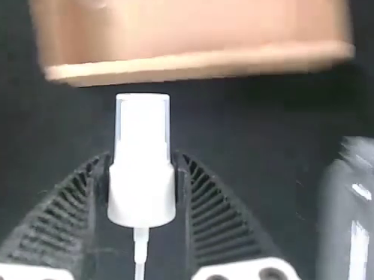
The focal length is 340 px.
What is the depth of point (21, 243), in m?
0.09
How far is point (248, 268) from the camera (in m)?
0.08
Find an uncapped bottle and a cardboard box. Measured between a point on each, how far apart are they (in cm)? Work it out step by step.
Uncapped bottle: pixel (360, 215), depth ≈ 22.3 cm
Cardboard box: pixel (187, 27), depth ≈ 22.4 cm
Offset across the image ≈ 16.7 cm
Depth offset = 22.4 − 22.3 = 0.1 cm
Straight-line distance = √(offset across the image² + depth offset²) = √(16.7² + 0.1²) = 16.7 cm
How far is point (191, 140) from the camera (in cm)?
22.6
